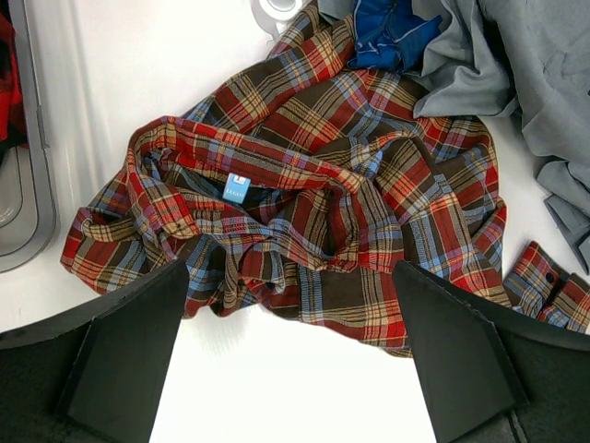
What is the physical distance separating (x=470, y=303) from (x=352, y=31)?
399 millimetres

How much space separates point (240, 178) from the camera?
336 mm

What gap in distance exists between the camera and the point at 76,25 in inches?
15.83

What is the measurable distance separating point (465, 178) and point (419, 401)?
0.258 m

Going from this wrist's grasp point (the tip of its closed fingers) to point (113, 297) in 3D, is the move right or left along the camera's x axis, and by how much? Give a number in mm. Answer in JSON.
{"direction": "left", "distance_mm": 52}

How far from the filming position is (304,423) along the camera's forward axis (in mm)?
367

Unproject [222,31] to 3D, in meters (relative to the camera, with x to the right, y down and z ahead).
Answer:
(-0.091, -0.237, 0.439)

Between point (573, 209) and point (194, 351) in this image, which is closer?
point (194, 351)

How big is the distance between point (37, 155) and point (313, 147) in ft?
0.846

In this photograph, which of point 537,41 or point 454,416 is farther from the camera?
point 537,41

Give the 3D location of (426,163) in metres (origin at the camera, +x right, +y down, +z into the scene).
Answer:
(0.135, -0.063, 0.371)

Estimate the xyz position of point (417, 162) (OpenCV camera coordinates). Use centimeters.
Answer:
(12.6, -6.4, 37.3)

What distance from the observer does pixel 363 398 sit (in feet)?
1.261

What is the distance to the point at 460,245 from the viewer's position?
0.364 meters

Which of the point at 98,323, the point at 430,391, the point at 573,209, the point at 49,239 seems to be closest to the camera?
the point at 98,323

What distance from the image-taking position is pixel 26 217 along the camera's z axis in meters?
0.351

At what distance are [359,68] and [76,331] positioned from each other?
416 mm

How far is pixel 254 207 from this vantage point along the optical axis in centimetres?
35.9

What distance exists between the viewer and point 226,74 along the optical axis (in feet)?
1.404

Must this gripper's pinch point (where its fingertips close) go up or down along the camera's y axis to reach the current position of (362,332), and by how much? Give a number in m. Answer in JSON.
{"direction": "down", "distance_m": 0.088}

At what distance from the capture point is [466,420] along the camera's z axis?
0.088 metres

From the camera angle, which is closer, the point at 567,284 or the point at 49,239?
the point at 49,239

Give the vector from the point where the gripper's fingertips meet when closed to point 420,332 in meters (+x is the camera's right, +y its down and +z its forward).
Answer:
(0.044, 0.017, -0.029)

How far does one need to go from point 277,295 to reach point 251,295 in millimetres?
39

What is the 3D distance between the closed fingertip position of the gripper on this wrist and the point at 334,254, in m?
0.203

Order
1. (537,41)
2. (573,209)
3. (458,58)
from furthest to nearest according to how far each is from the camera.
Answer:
(573,209) > (458,58) > (537,41)

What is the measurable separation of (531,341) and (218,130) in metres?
0.303
